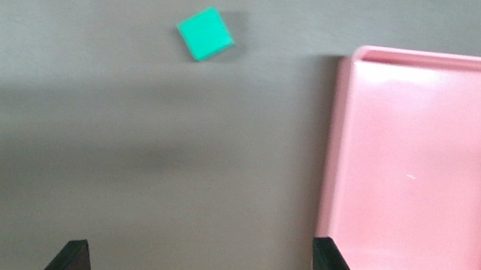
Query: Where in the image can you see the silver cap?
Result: I can't tell, because I don't see any silver cap.
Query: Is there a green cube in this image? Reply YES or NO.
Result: YES
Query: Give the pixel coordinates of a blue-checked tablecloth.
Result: I can't tell, because I don't see any blue-checked tablecloth.
